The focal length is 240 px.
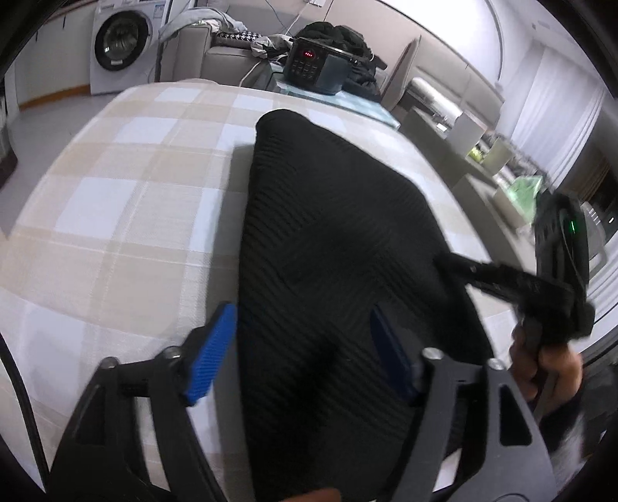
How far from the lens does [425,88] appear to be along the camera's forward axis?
1.958 metres

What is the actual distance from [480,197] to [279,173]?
21.25 inches

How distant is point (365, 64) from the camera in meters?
1.203

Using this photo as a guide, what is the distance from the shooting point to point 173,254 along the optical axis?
0.643ft

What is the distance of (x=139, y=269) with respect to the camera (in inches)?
6.87

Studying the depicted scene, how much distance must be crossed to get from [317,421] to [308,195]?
0.573ft

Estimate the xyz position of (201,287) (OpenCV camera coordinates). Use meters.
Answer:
(-0.088, 0.035, 0.190)

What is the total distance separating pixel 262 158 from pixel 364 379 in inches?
8.56

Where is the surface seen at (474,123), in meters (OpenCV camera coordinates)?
(0.596, -0.435, 0.603)

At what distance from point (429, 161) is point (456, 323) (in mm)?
798

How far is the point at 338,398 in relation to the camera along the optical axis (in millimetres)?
119

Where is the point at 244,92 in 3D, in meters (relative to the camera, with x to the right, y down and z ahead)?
(-0.144, -0.368, 0.473)

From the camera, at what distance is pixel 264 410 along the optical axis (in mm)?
112

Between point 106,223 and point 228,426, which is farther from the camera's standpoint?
point 106,223

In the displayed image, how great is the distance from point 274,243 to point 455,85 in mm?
3498

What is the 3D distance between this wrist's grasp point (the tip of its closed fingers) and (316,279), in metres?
0.033

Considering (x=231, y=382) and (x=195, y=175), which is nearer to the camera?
(x=231, y=382)

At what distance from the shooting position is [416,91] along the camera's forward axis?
2.044 m

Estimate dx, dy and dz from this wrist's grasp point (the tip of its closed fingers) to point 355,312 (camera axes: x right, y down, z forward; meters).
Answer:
(0.035, 0.009, 0.025)

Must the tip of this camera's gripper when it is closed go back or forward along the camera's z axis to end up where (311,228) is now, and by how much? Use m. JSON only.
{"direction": "forward", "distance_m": 0.053}

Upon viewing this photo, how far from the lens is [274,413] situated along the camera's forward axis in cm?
11.1

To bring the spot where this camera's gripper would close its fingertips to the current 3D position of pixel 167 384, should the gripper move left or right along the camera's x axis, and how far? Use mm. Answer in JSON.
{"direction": "left", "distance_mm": 41}

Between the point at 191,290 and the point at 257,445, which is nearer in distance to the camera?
the point at 257,445

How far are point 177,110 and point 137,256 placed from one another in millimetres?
324

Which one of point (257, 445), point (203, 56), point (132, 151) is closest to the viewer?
point (257, 445)

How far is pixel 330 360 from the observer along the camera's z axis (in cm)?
13.1

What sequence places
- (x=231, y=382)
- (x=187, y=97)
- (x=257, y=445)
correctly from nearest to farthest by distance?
(x=257, y=445)
(x=231, y=382)
(x=187, y=97)
